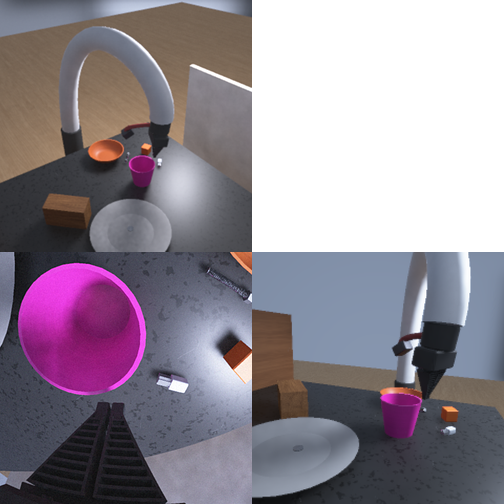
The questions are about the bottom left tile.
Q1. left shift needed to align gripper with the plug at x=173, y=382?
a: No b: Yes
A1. a

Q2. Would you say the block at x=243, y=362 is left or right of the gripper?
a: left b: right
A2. b

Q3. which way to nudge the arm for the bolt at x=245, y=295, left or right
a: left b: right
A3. b

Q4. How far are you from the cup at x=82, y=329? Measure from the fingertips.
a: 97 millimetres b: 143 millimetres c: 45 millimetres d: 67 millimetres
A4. a

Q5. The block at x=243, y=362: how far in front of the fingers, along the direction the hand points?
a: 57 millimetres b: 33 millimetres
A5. a

